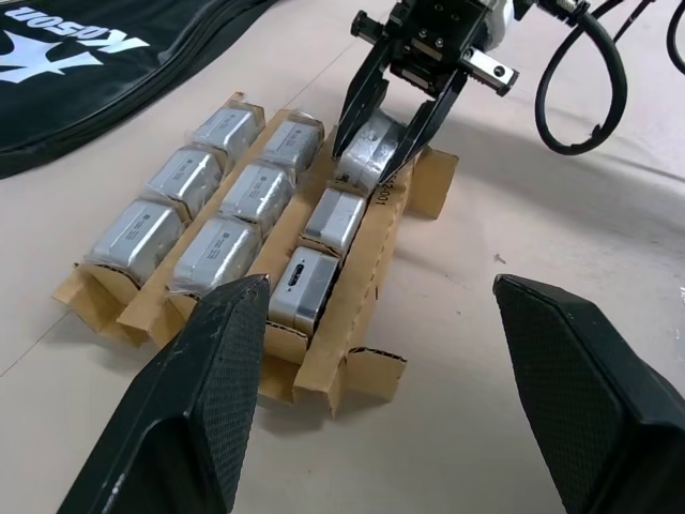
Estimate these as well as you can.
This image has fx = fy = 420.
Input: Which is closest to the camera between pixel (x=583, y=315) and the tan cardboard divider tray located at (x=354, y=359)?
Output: pixel (x=583, y=315)
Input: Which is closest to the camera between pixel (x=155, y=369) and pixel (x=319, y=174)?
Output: pixel (x=155, y=369)
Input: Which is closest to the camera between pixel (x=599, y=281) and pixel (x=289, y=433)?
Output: pixel (x=289, y=433)
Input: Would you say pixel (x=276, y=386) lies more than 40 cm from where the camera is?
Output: no
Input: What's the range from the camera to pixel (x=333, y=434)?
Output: 19.1 cm
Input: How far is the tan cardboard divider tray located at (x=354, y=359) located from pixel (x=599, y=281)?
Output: 17.0 cm
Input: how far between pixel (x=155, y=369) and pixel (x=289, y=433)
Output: 13.9 cm
